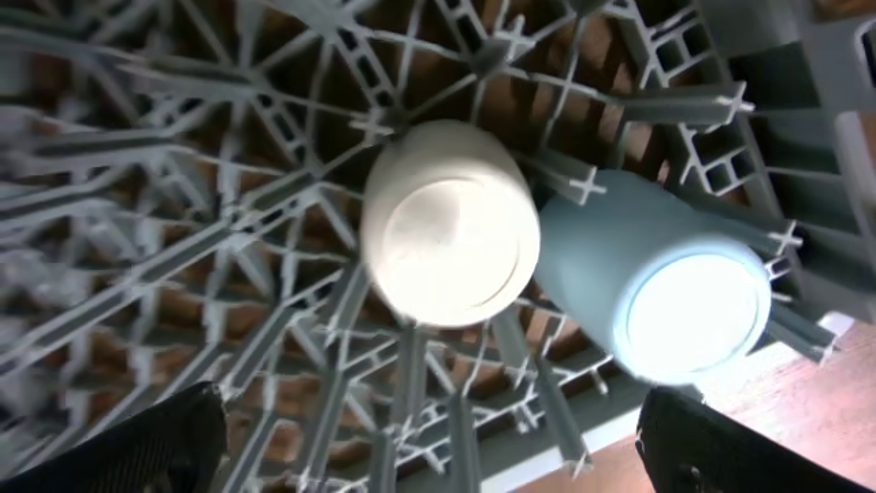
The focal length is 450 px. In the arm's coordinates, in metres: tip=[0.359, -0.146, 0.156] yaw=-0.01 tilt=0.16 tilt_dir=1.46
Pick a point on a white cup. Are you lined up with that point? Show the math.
White cup: pixel (449, 225)
Going straight down, the gripper lands at: (431, 301)
Offset right in the picture: about 0.006 m
Offset up in the picture: about 0.027 m
Picture right, in the arm's axes = (cos(yaw), sin(yaw)) = (cos(-0.01), sin(-0.01)) = (1.000, -0.010)
Picture up, in the arm's axes = (-sin(yaw), cos(yaw)) = (0.010, 1.000)
Move = offset right * picture right + offset up * picture up = 0.006 * (1.000, -0.010) + 0.027 * (0.010, 1.000) = (0.006, 0.027) m
New position = tip + move = (0.359, -0.146) + (0.006, 0.027) = (0.365, -0.119) m
Distance to move = sqrt(0.006^2 + 0.027^2) = 0.028 m
Lined up (within 0.02 m)? 0.028 >= 0.02, so no
